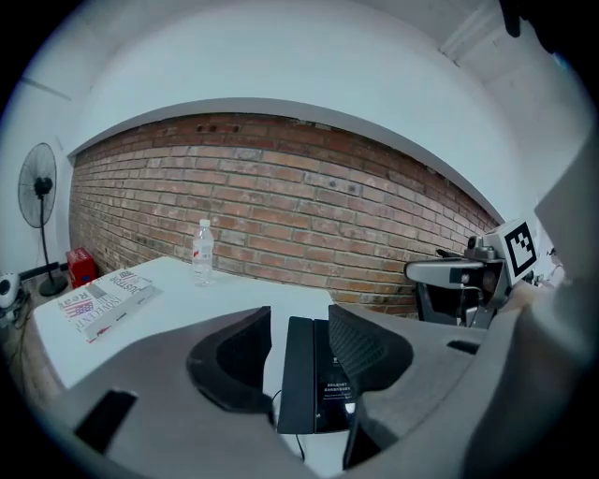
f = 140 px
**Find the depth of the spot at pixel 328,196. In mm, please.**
About 550 mm from the camera.

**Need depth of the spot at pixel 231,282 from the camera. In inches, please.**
Looks like 19.8 in.

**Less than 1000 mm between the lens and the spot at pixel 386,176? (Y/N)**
Y

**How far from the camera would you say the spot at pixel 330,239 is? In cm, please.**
It's roughly 57.2 cm from the lens.

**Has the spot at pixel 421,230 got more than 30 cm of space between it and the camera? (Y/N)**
Y

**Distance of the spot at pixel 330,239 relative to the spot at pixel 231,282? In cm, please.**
Somewhere around 43.1 cm.

